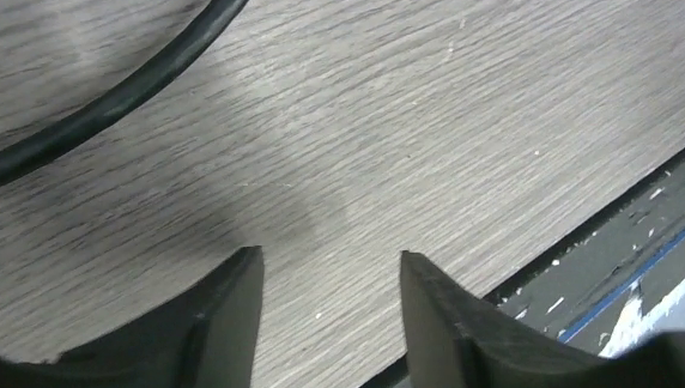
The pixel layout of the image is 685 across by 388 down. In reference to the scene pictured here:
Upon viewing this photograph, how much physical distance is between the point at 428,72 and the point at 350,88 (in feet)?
0.101

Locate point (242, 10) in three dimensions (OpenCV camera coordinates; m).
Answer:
(-0.025, -0.046, 0.129)

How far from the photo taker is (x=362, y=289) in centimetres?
19.0

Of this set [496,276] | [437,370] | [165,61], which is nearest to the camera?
[437,370]

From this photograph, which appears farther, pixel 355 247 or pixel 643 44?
pixel 643 44

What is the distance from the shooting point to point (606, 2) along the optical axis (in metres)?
0.211

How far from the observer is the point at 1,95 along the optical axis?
0.107 m

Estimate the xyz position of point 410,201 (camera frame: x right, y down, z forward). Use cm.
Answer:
(2.4, 0.3, 18.7)

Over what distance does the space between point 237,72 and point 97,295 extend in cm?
6.9

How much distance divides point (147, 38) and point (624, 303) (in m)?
0.317

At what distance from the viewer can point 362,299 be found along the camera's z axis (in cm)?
19.2

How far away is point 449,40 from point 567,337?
20.5 centimetres

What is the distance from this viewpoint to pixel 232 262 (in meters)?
0.128

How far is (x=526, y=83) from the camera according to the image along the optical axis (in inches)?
7.88

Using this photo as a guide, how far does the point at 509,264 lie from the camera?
23.9 centimetres

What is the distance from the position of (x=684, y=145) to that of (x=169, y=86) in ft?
0.972

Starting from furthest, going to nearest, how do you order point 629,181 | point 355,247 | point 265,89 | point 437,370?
1. point 629,181
2. point 355,247
3. point 265,89
4. point 437,370

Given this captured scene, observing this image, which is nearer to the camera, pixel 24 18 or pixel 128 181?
pixel 24 18

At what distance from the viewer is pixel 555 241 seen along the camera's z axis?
0.255 m

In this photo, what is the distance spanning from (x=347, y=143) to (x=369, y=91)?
0.017 metres

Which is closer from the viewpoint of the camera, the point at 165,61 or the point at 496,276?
the point at 165,61

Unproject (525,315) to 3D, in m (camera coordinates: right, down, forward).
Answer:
(0.093, 0.062, 0.263)

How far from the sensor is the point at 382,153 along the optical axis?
172 mm
